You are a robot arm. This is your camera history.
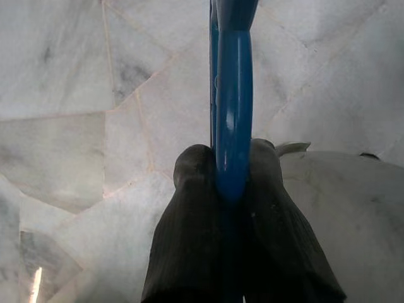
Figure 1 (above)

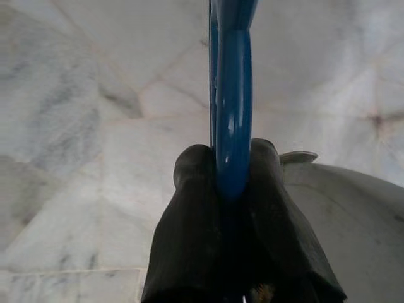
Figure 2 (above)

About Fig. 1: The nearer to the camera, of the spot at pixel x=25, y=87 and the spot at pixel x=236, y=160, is the spot at pixel x=236, y=160.
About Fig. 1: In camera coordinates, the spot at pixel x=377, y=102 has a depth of 58.9 centimeters.
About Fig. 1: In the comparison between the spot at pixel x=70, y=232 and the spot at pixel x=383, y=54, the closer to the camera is the spot at pixel x=383, y=54.
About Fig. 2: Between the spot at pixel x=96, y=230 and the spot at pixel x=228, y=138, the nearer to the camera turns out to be the spot at pixel x=228, y=138.
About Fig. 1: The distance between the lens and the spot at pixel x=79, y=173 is 64.3 centimeters.
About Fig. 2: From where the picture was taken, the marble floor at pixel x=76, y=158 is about 61.9 centimeters away.
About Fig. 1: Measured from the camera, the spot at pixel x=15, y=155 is 65.4 centimeters away.
